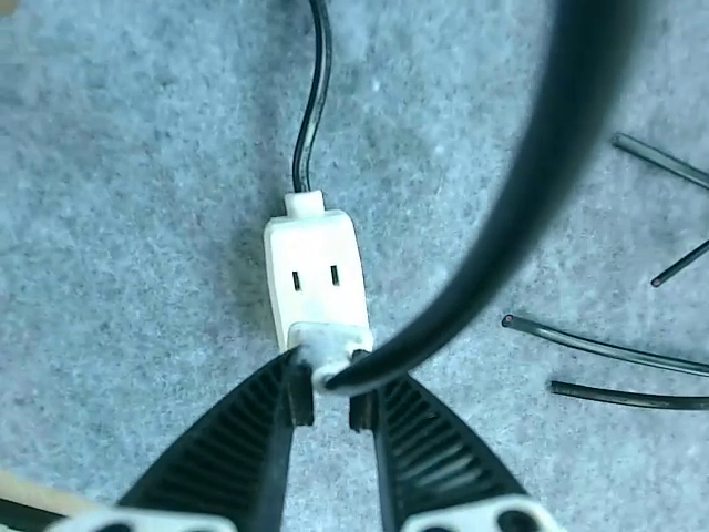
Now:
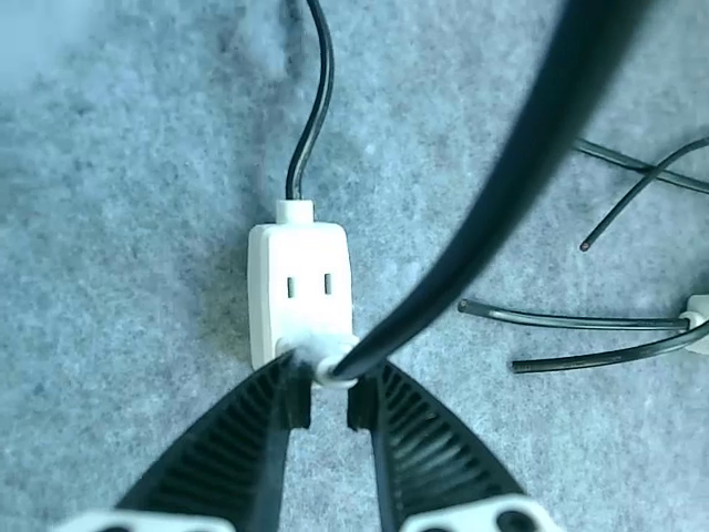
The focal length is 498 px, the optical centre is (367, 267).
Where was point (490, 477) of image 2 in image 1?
on the gripper
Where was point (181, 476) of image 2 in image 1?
on the gripper
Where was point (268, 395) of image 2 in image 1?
on the gripper
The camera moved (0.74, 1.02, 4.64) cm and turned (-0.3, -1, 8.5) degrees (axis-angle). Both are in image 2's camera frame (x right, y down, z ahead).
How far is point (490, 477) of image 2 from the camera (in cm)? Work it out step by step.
Same point in image 1: it moves with the camera, so can't triangulate
Depth by eye ≈ 8.6 cm
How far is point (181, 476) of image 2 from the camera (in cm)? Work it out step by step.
Same point in image 1: it moves with the camera, so can't triangulate
Depth by eye ≈ 8.6 cm
